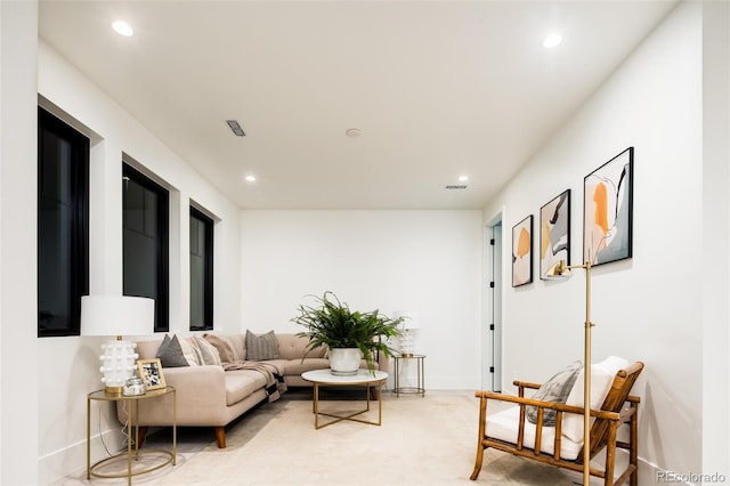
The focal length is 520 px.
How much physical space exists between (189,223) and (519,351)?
3.85 m

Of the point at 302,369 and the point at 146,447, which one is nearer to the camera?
the point at 146,447

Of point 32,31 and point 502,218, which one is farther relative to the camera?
point 502,218

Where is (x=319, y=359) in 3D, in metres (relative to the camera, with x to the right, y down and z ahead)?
(-0.57, 1.48, 6.54)

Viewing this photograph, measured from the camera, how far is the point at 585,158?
144 inches

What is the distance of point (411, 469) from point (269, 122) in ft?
9.18

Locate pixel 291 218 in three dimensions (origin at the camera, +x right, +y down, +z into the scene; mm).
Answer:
(-1096, -365, 7703)

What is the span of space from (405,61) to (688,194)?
1.69 m

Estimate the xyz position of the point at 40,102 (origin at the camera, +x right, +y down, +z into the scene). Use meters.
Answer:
(-1.96, -0.85, 3.12)

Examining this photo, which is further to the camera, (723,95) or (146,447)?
(146,447)

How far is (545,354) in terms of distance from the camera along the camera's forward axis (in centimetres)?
446

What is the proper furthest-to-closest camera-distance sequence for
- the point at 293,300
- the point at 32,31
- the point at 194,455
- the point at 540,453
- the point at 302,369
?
1. the point at 293,300
2. the point at 302,369
3. the point at 194,455
4. the point at 540,453
5. the point at 32,31

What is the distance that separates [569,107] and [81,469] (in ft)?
13.7

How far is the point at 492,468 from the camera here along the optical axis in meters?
3.40

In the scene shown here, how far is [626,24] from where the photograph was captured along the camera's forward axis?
270 centimetres

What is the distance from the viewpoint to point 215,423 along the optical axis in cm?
390

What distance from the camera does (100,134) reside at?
142 inches

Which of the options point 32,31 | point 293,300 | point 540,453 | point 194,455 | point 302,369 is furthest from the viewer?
point 293,300

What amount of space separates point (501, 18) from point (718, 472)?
237 cm

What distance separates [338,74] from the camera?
3.31 meters

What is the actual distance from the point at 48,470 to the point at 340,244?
199 inches

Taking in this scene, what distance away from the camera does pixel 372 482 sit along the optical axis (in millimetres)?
3207

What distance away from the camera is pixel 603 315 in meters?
3.29
